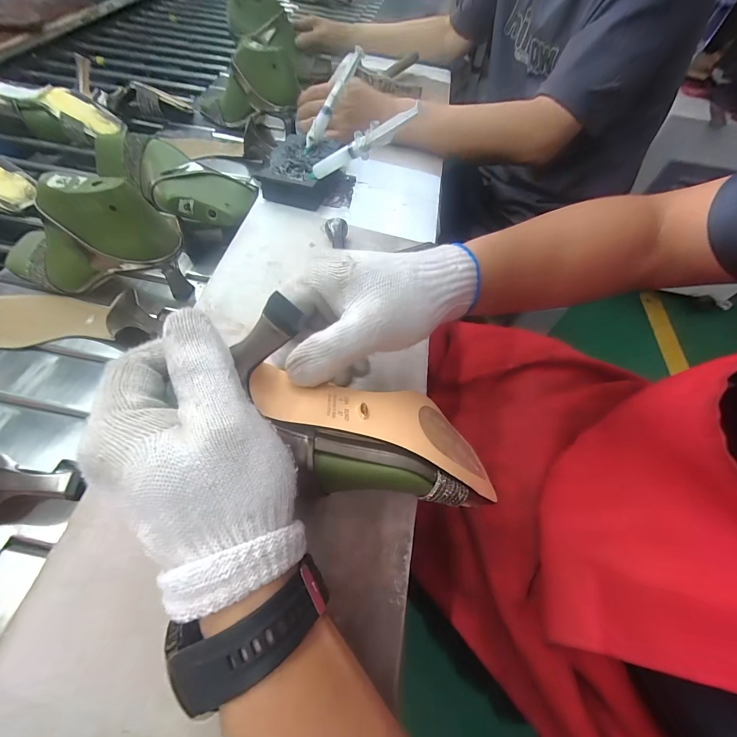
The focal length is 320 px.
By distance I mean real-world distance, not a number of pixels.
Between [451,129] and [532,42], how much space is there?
308mm

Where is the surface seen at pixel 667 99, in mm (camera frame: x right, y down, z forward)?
(551, -494, 591)

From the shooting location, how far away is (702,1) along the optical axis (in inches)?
17.79

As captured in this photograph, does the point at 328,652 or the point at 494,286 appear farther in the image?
the point at 494,286

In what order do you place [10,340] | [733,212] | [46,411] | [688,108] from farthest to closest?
[688,108] > [10,340] > [46,411] > [733,212]

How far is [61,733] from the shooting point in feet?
0.584

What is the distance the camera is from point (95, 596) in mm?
211

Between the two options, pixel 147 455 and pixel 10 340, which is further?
pixel 10 340

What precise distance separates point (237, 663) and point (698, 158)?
5.463ft

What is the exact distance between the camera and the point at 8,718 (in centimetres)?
17.9

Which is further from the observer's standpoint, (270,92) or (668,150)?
(668,150)

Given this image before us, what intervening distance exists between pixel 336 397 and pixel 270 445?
6.2 cm

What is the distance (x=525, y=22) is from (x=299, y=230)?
0.644m

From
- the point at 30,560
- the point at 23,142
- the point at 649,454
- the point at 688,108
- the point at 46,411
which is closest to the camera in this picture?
the point at 649,454

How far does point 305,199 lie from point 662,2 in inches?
20.21

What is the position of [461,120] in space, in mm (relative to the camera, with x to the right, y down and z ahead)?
(142, -377, 490)

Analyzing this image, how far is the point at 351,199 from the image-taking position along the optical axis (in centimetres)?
46.2

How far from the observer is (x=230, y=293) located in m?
0.352

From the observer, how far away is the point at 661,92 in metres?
0.570

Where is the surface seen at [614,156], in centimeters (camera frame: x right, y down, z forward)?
(49.9, -43.1, 65.2)

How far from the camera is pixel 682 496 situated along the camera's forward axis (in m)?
0.167

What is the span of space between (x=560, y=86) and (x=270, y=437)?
62.4 centimetres

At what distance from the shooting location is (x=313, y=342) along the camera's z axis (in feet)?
0.657
